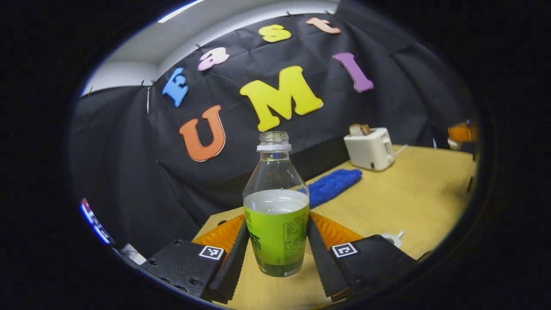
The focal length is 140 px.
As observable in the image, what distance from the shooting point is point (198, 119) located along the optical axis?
2.047 feet

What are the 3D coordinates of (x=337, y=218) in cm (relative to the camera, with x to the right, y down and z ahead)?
(17.1, 19.4, 30.9)

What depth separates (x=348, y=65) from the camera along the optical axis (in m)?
0.466

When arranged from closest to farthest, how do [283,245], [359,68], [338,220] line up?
1. [283,245]
2. [338,220]
3. [359,68]

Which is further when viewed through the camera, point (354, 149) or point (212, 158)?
point (212, 158)

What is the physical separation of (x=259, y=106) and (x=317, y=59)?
446 millimetres

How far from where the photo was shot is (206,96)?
612mm

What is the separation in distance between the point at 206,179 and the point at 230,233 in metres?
0.632

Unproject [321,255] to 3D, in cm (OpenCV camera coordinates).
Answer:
(3.1, 7.5, 6.4)

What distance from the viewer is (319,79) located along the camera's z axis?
1.784 ft

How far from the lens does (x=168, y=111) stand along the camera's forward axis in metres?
0.619

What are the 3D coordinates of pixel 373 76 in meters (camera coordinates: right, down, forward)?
(0.506, -0.469, 0.439)

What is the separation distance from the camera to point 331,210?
0.357 metres

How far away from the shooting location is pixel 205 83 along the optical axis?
59.9 cm

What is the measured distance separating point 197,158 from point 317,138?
0.603 metres

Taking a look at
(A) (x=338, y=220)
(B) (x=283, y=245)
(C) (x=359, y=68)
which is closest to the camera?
(B) (x=283, y=245)

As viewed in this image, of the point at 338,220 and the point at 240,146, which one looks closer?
the point at 338,220

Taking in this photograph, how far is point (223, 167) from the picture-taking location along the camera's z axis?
0.630m

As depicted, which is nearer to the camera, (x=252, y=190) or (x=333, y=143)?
(x=252, y=190)

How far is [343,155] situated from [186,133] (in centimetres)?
84.5

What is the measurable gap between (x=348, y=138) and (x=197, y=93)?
844 mm

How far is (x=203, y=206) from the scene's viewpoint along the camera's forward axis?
0.676 meters

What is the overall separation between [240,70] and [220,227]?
2.486 feet
